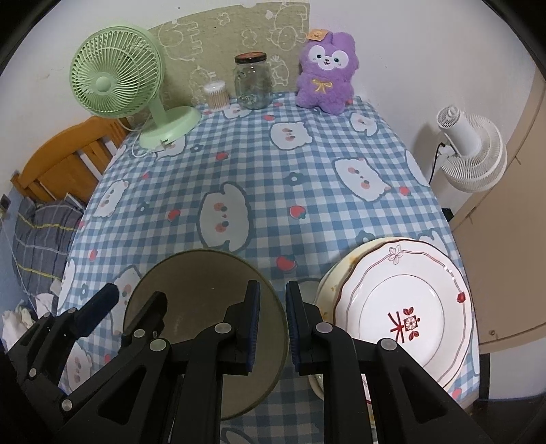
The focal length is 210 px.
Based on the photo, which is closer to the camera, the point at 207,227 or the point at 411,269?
the point at 411,269

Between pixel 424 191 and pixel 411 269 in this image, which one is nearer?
pixel 411 269

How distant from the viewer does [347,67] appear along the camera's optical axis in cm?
33.2

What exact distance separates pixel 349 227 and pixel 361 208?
41 mm

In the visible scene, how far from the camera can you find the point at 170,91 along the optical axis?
43.1 cm

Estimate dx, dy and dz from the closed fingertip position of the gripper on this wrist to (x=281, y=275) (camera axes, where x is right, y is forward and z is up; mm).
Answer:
(11, 112, -11)

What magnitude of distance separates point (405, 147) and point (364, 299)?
0.345 m

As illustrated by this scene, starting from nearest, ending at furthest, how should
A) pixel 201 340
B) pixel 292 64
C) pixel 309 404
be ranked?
1. pixel 201 340
2. pixel 309 404
3. pixel 292 64

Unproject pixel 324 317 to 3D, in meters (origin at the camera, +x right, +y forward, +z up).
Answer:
(0.048, 0.177, -0.076)

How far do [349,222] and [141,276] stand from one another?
0.298 meters

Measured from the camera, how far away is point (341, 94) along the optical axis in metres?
0.375

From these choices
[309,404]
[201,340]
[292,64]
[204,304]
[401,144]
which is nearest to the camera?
[201,340]

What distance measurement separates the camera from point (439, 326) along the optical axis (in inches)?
6.49

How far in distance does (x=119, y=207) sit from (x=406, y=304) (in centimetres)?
46.7

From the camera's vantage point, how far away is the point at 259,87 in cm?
39.0

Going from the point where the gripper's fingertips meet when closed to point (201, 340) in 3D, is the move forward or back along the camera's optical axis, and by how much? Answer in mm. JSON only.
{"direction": "back", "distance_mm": 60}

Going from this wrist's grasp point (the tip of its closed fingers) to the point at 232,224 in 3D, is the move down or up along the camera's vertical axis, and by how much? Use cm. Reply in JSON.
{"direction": "up", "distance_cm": 5.0}

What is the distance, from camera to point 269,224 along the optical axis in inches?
10.92

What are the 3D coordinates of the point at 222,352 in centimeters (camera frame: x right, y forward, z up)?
(-1.8, 6.8, -4.4)

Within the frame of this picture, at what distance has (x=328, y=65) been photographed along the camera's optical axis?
0.334 metres

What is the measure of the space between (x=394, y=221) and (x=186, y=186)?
331 millimetres

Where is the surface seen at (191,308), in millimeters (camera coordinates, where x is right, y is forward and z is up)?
(-61, 145, -57)

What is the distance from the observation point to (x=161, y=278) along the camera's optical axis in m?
0.141

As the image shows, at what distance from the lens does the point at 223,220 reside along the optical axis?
285 millimetres

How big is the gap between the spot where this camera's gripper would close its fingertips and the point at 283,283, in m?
0.110

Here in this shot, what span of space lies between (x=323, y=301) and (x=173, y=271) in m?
0.132

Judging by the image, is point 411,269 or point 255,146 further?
point 255,146
